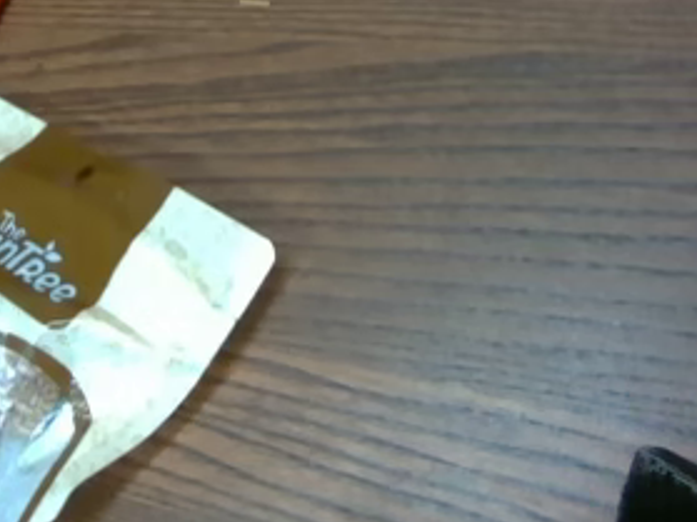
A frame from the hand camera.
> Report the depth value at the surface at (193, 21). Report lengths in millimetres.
326
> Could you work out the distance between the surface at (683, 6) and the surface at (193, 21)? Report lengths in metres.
0.181
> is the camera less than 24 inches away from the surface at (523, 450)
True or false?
true
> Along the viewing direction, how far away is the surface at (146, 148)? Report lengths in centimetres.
31.1
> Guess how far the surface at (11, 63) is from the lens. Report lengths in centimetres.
33.7
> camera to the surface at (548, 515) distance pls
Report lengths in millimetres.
249
